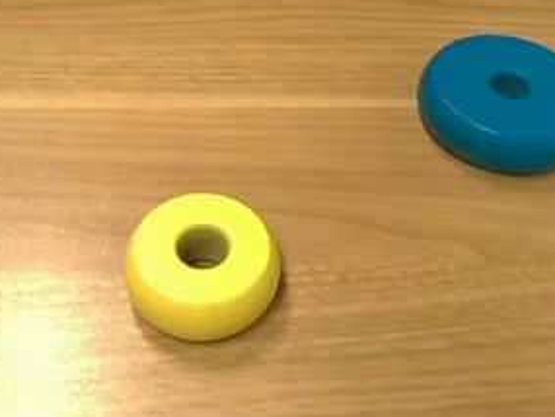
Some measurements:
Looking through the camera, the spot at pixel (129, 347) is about 23 cm away.
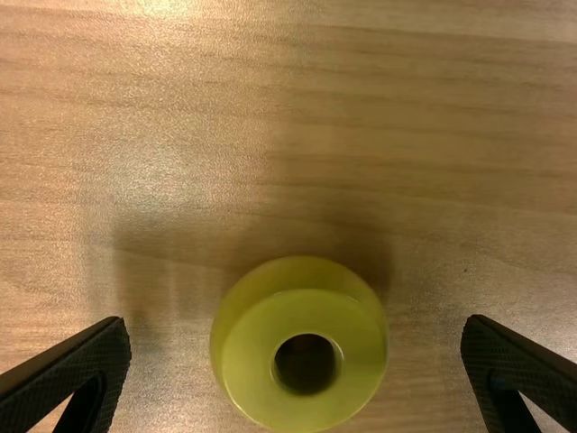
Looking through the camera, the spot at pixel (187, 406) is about 11 cm away.
